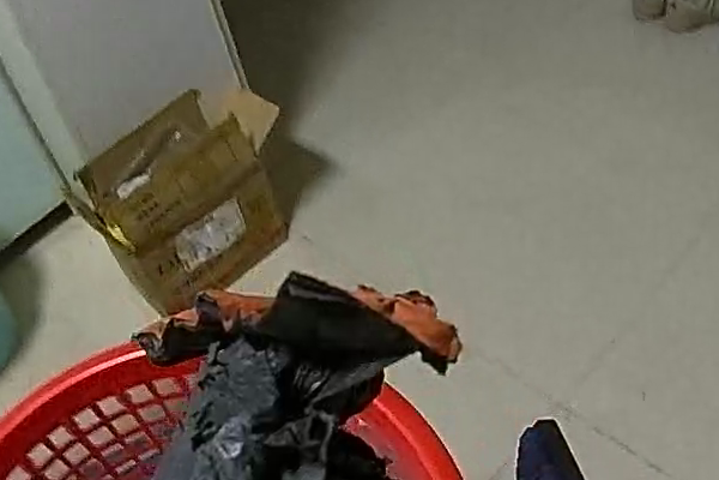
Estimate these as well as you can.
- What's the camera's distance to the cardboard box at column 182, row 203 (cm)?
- 111 cm, roughly.
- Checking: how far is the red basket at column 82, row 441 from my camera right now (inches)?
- Maybe 11 in.
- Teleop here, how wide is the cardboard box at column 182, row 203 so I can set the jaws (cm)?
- Probably around 28 cm.
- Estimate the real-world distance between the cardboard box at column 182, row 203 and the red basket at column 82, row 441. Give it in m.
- Just about 0.86 m.
